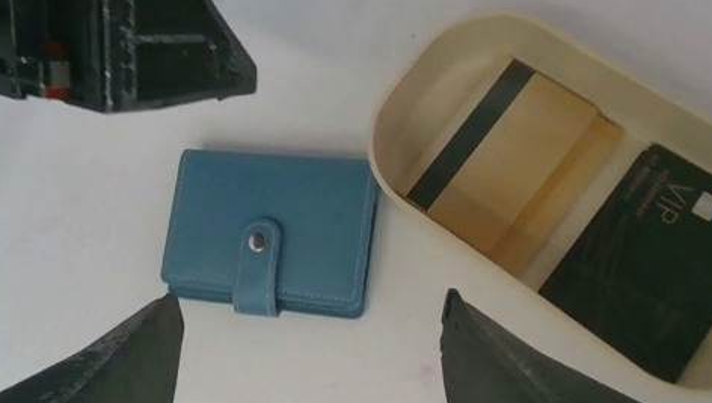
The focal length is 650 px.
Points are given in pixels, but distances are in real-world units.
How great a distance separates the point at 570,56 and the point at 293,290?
0.539ft

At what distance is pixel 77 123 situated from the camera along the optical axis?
37.2 centimetres

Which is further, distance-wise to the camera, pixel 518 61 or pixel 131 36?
pixel 518 61

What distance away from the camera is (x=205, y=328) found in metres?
0.327

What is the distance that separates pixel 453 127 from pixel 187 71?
13.5 centimetres

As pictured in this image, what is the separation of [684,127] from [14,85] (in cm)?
26.9

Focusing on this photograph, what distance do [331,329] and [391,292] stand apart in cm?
3.5

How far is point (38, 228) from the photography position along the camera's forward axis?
359 millimetres

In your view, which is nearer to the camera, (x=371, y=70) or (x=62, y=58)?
(x=62, y=58)

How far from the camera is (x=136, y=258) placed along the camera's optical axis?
13.54 inches

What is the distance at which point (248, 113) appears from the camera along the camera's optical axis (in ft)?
1.161

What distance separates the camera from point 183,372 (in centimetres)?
32.3

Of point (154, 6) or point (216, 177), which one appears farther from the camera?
point (216, 177)

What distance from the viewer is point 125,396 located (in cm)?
10.2

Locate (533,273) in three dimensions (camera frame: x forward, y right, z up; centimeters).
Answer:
(30.1, 8.0, -3.3)

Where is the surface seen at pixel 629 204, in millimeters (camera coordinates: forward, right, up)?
(299, 122, -2)

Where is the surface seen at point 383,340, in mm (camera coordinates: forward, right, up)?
(310, 13, -67)

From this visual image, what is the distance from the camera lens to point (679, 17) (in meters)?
0.326

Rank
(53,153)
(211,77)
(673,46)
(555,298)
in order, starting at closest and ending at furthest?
1. (211,77)
2. (555,298)
3. (673,46)
4. (53,153)

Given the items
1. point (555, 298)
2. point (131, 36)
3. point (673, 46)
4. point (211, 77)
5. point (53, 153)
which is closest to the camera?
point (131, 36)

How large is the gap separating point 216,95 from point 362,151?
0.096 m

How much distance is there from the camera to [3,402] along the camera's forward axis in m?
0.084

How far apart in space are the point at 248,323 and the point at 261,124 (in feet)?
0.349
